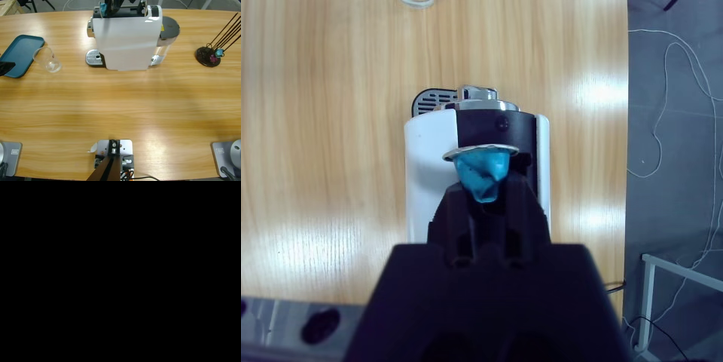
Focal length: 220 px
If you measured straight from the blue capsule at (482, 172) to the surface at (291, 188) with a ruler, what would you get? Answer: Around 285 millimetres.
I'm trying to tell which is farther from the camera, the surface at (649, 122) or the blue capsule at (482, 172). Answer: The surface at (649, 122).
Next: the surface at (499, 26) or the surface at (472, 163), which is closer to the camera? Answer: The surface at (472, 163).
